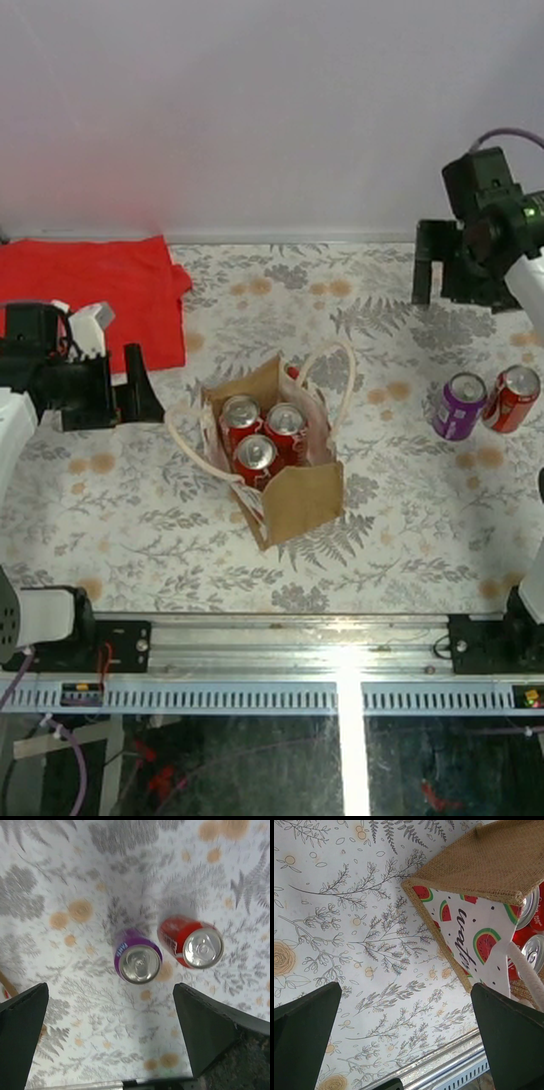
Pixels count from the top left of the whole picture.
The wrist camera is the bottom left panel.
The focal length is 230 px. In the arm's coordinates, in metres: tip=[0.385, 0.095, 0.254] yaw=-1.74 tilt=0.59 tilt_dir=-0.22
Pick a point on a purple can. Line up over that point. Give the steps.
Purple can: pixel (138, 962)
Going straight down, the gripper lands at: (108, 926)
Error right in the image ~ 0.037 m
Error up in the image ~ -0.029 m
Image right, in the arm's axes = (cos(yaw), sin(yaw)) = (cos(-1.74), sin(-1.74)) = (-0.168, -0.986)
Image up, in the arm's axes = (-sin(yaw), cos(yaw)) = (0.986, -0.168)
Move = error right * image right + error up * image up = 0.037 * (-0.168, -0.986) + (-0.029) * (0.986, -0.168) = (-0.035, -0.032) m
Target = tip + move = (0.385, 0.095) + (-0.035, -0.032) = (0.350, 0.063) m
Length of the move = sqrt((-0.035)**2 + (-0.032)**2) = 0.047 m
Lined up before the move (within 0.02 m)? 0.047 >= 0.02, so no
